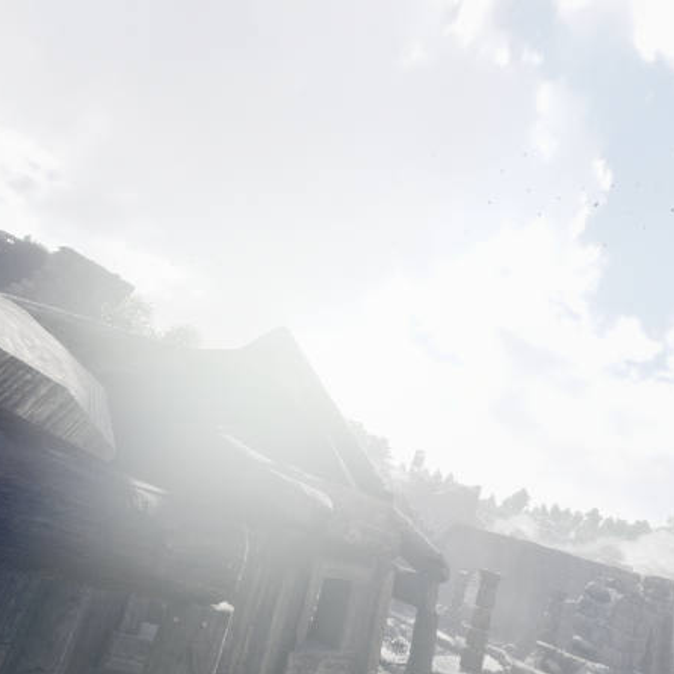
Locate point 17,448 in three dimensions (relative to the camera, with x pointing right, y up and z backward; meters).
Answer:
(-1.49, -0.53, -2.38)

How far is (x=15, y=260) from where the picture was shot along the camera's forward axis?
92.4 feet

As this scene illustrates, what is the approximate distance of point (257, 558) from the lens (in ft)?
19.8

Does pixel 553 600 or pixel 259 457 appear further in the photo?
pixel 553 600

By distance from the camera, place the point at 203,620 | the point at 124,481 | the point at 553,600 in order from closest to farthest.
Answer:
the point at 124,481 → the point at 203,620 → the point at 553,600

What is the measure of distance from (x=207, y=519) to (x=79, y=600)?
231 centimetres

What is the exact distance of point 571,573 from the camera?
3406 cm

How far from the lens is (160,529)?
9.19 feet

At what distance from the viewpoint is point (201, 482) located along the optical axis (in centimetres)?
286

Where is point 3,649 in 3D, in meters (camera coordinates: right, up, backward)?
(-2.70, -2.56, -4.11)

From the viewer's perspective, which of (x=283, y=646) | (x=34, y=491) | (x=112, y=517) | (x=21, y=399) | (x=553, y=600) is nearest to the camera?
(x=21, y=399)

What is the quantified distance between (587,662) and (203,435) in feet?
36.0

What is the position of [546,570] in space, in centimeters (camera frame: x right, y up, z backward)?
(1576, -1762, -3509)

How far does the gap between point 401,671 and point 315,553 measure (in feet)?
39.2

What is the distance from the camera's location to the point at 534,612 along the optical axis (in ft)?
112

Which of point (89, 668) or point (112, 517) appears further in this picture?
point (89, 668)

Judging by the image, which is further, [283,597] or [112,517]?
[283,597]

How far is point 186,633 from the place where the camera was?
2.97 m

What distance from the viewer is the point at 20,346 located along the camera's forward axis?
65.5 inches

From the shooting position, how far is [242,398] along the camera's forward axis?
2287 millimetres

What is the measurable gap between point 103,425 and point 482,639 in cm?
1408

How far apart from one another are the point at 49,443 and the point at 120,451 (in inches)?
93.9

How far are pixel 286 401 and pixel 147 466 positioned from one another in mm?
1024
